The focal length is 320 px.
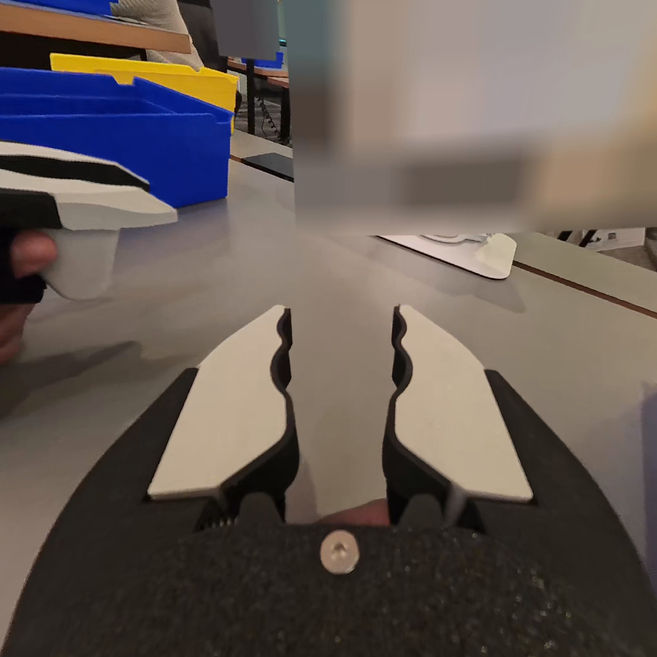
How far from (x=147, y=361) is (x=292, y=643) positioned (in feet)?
0.73

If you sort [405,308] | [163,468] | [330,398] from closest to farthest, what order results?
[163,468]
[405,308]
[330,398]

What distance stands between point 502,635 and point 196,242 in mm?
381

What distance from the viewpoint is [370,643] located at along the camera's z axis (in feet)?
0.13

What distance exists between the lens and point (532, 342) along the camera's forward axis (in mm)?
299

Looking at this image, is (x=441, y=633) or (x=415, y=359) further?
(x=415, y=359)

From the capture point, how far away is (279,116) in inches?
150.42

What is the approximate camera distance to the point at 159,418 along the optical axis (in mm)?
78

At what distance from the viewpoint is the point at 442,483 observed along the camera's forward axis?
0.203 feet

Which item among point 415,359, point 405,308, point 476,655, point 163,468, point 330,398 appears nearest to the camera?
point 476,655

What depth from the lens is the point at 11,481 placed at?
0.16m

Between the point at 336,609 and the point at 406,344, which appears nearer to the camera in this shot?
the point at 336,609

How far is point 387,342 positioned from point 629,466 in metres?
0.19

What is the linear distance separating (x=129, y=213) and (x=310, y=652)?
0.19 meters

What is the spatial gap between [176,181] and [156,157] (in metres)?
0.04

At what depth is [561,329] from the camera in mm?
323

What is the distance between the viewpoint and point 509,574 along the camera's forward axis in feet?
0.15

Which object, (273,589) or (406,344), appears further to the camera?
(406,344)

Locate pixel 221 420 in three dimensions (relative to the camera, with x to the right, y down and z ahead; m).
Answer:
(-0.025, 0.022, 0.077)

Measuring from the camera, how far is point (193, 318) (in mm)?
266

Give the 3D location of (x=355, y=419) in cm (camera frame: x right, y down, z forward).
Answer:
(1.9, 6.1, 21.2)

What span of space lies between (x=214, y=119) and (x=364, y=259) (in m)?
0.23

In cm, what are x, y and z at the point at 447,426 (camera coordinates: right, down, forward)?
(2.8, 2.3, 7.3)
